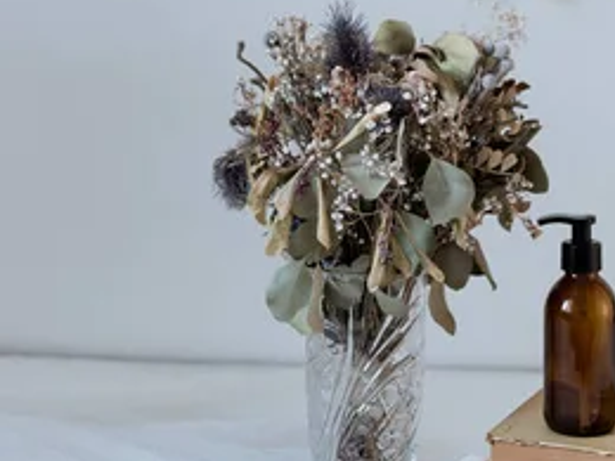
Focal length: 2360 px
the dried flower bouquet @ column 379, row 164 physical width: 0.8 ft
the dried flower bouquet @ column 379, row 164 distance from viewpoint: 5.2 ft
